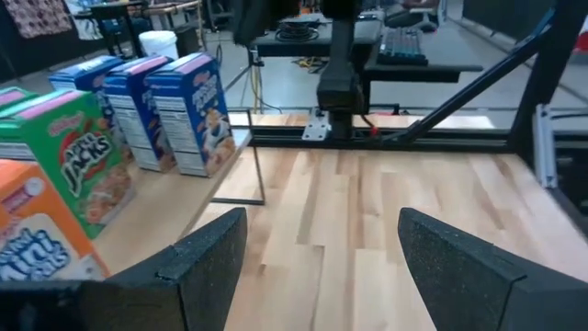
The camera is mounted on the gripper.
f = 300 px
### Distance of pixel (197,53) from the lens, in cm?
33.3 cm

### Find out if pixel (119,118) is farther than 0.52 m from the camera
No

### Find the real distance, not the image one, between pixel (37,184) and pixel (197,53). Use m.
0.223 m

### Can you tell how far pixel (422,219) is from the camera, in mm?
94 mm

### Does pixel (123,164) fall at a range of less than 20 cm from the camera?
No

